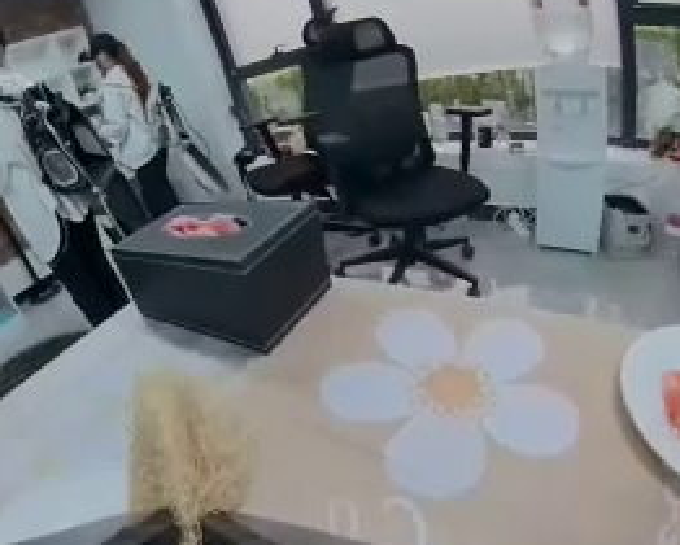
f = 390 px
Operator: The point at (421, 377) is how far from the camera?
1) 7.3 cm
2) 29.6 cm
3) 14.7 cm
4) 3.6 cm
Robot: 2)
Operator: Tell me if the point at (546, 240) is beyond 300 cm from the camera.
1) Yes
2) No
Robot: 2)
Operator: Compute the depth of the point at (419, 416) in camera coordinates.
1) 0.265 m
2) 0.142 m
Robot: 1)
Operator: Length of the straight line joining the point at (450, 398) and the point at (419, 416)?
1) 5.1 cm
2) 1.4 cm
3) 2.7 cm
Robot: 3)
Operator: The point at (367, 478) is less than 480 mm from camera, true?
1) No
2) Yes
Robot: 2)
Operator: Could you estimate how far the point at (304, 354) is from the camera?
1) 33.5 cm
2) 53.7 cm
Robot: 1)
